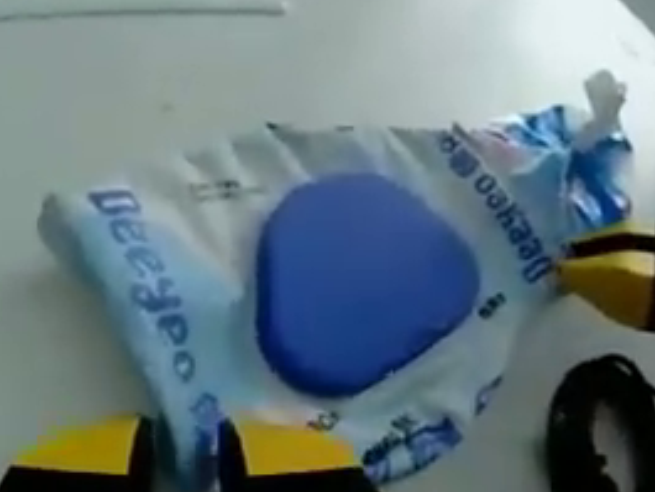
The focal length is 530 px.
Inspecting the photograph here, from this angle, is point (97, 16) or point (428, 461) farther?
point (97, 16)

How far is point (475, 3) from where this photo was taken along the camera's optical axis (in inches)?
16.67

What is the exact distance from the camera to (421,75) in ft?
1.011

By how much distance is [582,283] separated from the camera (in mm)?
207

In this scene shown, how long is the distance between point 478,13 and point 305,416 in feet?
1.261

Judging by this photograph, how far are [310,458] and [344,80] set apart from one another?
0.218 m

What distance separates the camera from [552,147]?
0.263 m

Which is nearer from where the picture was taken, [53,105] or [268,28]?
[53,105]

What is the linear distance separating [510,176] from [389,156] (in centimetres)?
7.3

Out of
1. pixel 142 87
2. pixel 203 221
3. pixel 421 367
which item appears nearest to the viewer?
pixel 203 221

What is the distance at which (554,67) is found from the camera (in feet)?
1.381

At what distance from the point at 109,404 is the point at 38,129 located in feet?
0.360

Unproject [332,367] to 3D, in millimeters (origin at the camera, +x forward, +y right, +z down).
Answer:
(161, 2, 38)

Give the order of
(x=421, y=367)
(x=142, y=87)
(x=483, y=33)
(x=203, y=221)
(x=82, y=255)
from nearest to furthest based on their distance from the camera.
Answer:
1. (x=82, y=255)
2. (x=203, y=221)
3. (x=421, y=367)
4. (x=142, y=87)
5. (x=483, y=33)

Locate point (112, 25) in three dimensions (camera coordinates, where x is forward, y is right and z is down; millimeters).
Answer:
(223, -102, -106)

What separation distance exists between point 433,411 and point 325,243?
0.235 ft

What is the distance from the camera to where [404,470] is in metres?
0.163

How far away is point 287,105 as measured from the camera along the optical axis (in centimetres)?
24.2

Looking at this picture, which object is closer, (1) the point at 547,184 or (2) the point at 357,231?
(2) the point at 357,231

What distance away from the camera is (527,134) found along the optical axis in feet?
0.904

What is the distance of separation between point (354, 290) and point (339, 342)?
0.020m

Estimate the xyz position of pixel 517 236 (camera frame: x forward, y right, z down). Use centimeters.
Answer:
(24.4, 9.3, -0.2)

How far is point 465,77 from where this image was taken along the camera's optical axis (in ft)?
1.087
